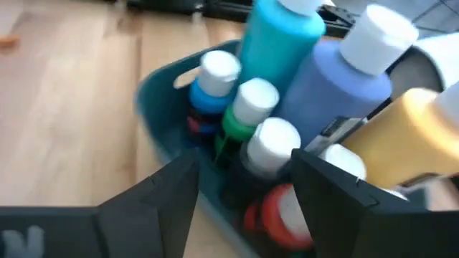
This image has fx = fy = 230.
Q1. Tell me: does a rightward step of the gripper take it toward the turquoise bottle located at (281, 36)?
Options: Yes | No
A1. Yes

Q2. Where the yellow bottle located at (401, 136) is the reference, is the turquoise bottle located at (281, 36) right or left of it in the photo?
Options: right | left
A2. left

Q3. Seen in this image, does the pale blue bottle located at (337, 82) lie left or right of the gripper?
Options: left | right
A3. right

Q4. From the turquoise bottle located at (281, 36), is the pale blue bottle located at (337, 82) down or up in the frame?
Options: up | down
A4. down

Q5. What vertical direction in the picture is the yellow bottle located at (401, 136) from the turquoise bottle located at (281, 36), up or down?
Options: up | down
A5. down

